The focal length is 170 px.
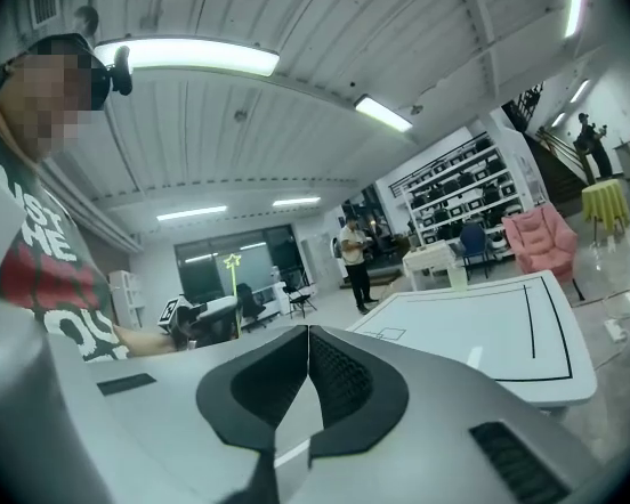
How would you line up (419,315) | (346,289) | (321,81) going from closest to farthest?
1. (419,315)
2. (321,81)
3. (346,289)

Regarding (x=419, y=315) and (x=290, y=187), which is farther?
(x=290, y=187)

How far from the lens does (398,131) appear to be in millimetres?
2380

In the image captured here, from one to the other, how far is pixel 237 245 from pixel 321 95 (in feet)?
13.617

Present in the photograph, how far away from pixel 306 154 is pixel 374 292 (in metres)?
3.191

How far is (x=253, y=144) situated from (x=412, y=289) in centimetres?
356.5

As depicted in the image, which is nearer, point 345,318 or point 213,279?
point 345,318

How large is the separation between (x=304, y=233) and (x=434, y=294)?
15.579 feet

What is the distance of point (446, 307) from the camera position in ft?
1.896

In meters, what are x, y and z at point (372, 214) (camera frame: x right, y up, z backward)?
(2.028, 1.287, -5.789)

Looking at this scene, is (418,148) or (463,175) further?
(418,148)

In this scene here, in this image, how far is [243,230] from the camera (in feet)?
15.341

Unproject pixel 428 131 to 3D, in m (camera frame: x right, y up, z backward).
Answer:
(2.292, 2.371, -2.614)

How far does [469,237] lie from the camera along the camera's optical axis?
2.270m

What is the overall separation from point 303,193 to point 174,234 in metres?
3.446

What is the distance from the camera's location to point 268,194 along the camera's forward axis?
3.692 meters

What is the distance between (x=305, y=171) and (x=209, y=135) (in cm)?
194.8

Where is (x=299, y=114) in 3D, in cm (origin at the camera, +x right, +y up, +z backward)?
(-18.8, 167.9, -174.0)

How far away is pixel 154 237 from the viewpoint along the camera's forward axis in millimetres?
3346

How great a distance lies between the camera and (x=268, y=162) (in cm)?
254.6

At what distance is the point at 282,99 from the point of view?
1.455 m

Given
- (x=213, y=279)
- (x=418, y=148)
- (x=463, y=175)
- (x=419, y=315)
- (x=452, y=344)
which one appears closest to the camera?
(x=452, y=344)

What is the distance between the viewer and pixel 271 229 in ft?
16.906
